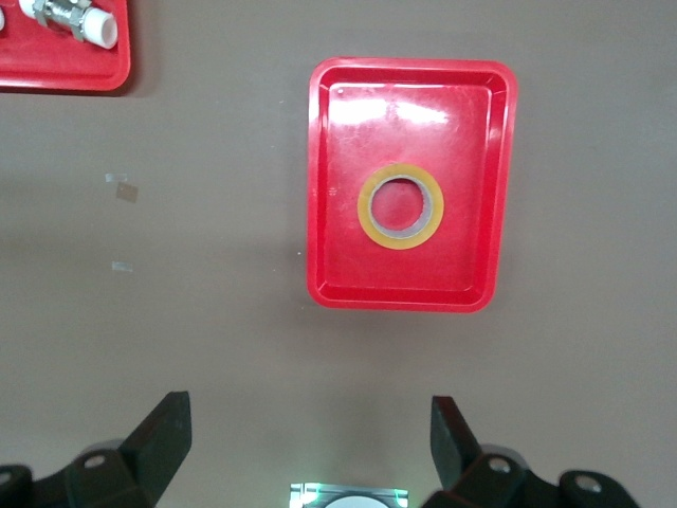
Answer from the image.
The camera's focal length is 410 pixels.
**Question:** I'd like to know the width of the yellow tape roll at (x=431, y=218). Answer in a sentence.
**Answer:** That'd be about 113 millimetres.

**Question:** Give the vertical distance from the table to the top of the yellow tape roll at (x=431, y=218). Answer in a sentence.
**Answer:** It reaches 49 millimetres.

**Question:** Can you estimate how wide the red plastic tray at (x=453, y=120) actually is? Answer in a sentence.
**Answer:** I'd put it at 258 millimetres.

